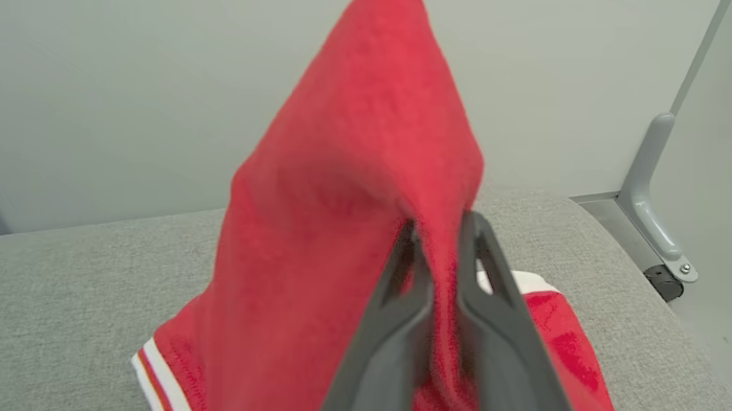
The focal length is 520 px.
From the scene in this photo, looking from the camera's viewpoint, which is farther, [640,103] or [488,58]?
[640,103]

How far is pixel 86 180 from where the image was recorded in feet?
2.175

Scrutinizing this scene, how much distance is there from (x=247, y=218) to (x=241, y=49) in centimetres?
46.9

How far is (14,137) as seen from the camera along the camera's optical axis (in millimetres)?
612

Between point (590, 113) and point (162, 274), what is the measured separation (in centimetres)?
63.0

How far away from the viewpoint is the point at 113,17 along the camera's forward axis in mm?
545

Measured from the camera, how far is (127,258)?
0.357 m

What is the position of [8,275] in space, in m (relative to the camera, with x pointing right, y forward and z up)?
(-0.220, 0.346, -0.043)

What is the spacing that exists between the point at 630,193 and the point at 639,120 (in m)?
0.128

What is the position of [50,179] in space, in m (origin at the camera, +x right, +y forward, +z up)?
(-0.371, 0.655, 0.032)

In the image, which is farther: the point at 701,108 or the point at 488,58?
the point at 701,108

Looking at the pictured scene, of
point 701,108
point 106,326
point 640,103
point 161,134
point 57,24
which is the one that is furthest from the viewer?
point 701,108

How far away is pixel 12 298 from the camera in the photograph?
32.9 centimetres

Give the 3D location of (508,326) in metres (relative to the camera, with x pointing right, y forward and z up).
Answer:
(0.021, 0.074, -0.018)

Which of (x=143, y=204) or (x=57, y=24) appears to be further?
(x=143, y=204)

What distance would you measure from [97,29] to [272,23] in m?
0.173

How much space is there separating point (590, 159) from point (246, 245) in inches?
29.42

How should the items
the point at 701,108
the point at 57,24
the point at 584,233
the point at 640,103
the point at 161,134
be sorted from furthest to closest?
the point at 701,108
the point at 640,103
the point at 161,134
the point at 57,24
the point at 584,233

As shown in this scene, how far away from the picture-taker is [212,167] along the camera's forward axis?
2.222 ft

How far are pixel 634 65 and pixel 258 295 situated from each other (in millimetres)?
713

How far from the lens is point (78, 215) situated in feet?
2.266

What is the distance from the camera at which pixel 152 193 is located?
2.260 feet

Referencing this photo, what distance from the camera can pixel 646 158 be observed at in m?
0.797
